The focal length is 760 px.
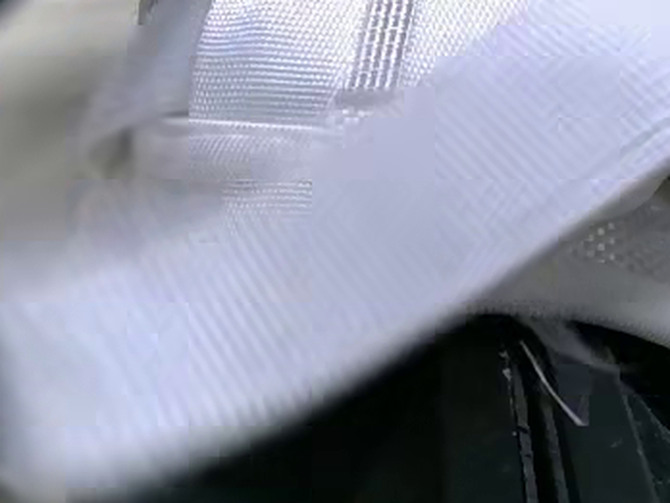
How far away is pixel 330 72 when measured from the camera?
0.256 feet

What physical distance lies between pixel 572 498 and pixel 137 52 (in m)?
0.08

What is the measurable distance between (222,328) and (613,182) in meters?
0.03

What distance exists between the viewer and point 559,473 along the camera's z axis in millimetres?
60

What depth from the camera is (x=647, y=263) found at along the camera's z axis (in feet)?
0.26

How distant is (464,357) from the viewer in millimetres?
71

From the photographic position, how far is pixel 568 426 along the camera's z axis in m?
0.06

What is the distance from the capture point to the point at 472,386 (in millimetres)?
67

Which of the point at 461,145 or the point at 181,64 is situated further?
the point at 181,64

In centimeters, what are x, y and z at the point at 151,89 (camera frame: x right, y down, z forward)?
(-2.1, -1.9, 9.3)

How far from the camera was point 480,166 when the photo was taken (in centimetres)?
6.2

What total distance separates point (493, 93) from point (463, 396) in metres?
0.03

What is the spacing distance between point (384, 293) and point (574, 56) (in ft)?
0.09

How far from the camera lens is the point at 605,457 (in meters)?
0.06

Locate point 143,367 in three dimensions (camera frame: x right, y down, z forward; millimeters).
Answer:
(-15, 9, 63)

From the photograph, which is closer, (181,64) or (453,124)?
(453,124)

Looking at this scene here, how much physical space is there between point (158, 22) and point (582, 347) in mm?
68

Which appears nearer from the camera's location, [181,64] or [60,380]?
[60,380]

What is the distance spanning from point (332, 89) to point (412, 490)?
0.128 feet

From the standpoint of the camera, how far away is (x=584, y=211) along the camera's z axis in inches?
2.38

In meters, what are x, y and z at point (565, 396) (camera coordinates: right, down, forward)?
(0.020, 0.013, 0.066)
